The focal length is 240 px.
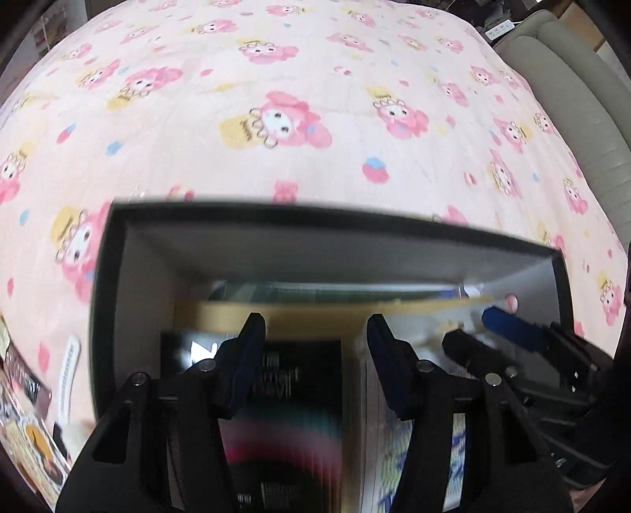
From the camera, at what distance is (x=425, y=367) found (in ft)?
0.24

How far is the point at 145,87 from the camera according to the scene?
160mm

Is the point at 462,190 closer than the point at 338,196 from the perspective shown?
No

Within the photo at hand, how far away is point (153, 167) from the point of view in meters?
0.14

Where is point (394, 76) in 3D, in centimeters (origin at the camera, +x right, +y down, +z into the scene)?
(11.1, -24.8, 24.8)

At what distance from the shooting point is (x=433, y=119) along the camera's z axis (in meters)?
0.23

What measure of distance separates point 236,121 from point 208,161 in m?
0.05

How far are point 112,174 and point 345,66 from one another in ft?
0.92

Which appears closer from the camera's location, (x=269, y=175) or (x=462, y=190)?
(x=269, y=175)

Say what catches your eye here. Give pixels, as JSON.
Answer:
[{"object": "grey sofa", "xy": [571, 91]}, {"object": "black-rimmed grey box", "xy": [315, 252]}, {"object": "white comb", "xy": [68, 367]}]

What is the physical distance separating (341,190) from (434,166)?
112 mm

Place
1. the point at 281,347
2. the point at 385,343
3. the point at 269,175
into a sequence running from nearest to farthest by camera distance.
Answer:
the point at 385,343 → the point at 281,347 → the point at 269,175

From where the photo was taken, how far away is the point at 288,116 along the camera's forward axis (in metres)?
0.18

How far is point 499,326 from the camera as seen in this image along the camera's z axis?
0.13m

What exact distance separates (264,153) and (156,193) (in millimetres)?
83

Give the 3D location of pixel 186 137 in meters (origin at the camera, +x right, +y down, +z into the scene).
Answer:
(-0.100, -0.095, 0.154)

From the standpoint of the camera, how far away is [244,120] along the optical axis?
0.17 meters

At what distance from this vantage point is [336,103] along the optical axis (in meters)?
0.20
